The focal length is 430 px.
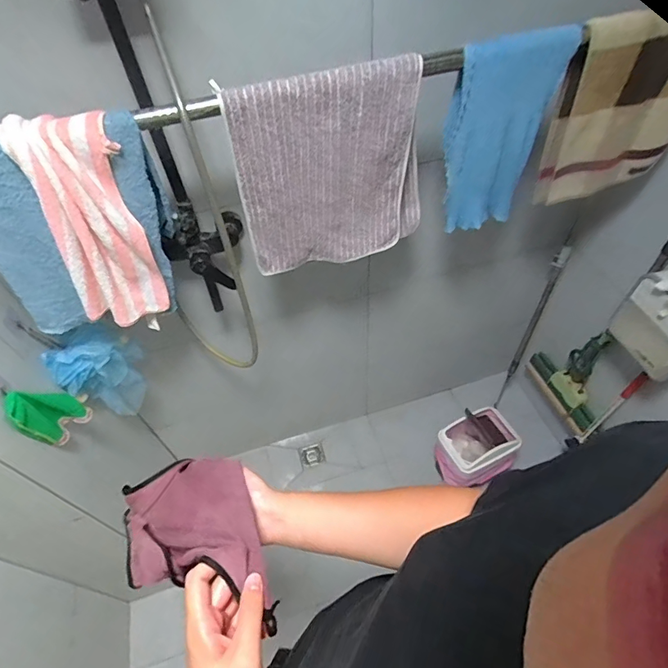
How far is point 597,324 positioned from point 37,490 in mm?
1614

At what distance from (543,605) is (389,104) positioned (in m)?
0.74

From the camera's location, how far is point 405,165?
799 mm

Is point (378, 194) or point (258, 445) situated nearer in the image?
point (378, 194)

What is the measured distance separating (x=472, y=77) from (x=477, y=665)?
75.0cm

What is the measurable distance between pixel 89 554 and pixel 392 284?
43.64 inches

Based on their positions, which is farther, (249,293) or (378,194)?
(249,293)

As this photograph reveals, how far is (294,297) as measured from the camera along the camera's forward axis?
1.37 m

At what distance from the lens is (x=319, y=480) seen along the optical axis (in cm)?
167.9

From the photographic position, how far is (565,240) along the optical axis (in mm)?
1159

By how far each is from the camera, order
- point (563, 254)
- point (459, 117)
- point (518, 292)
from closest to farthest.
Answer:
1. point (459, 117)
2. point (563, 254)
3. point (518, 292)

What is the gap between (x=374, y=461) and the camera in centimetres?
174.7

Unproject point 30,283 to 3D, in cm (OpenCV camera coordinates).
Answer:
(-53.1, -8.9, 75.0)

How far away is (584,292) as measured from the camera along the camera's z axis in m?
1.36

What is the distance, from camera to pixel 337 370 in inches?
65.06

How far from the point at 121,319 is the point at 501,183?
787 mm

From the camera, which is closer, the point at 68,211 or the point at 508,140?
the point at 68,211

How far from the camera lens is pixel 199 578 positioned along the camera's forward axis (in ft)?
1.30

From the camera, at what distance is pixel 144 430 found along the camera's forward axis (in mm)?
1419

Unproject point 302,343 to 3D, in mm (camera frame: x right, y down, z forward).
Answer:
(-111, 35, 1525)

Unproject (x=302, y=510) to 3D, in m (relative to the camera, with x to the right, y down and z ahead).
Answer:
(-0.039, 0.223, 0.542)

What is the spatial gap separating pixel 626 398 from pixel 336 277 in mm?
907

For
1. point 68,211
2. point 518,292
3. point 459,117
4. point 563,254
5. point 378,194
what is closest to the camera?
point 68,211
